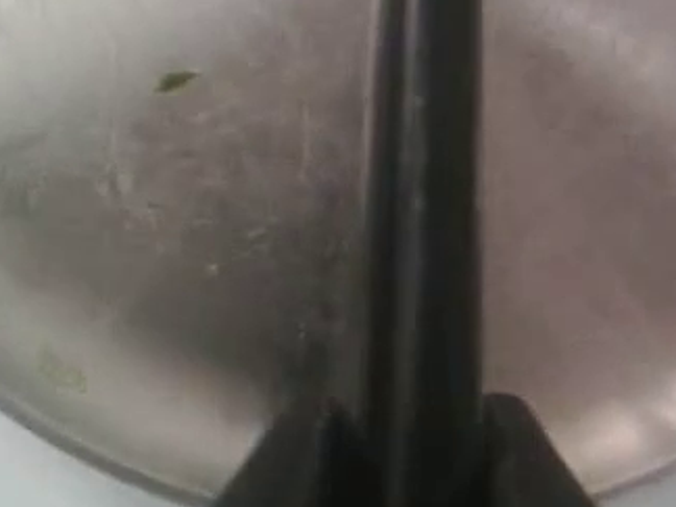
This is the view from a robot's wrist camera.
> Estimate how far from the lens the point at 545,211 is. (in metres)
The camera is 0.224 metres from the point at 545,211.
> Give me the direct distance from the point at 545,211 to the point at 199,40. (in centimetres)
Roughly 8.3 centimetres.
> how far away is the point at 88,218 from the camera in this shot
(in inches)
It's about 8.7 inches away.
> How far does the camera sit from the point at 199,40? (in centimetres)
The point at 199,40 sits about 22.2 centimetres away.
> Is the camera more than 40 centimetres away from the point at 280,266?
no
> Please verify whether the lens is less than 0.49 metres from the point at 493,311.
yes
